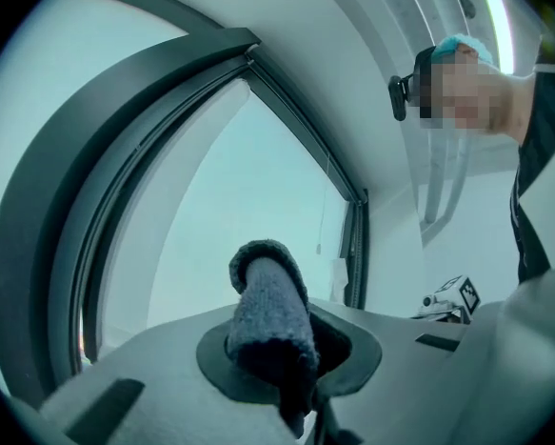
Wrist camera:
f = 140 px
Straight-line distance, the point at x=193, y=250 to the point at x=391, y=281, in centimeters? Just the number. 74.5
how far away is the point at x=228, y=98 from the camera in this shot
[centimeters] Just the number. 31.4
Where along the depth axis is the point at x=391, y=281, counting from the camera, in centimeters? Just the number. 50.2
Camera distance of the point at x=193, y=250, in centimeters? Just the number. 27.5
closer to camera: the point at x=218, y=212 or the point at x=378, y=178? point at x=218, y=212
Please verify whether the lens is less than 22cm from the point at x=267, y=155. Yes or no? no
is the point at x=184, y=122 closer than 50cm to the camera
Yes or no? yes
